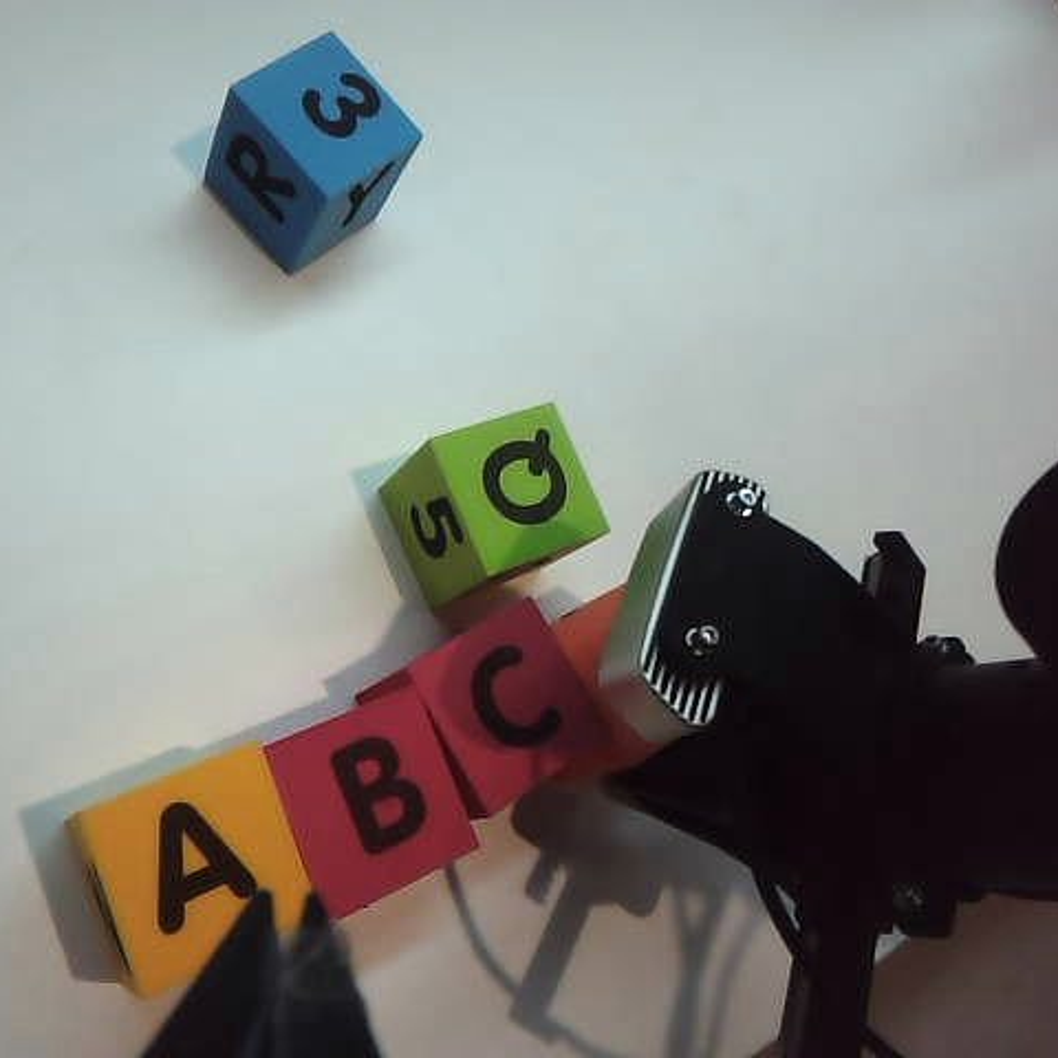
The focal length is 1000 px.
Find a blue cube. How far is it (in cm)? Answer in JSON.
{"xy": [309, 150], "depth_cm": 34.1}
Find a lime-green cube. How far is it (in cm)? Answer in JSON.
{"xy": [497, 503], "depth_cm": 32.7}
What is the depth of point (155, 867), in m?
0.258
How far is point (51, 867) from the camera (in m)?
0.296
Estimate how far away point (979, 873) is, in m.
0.250
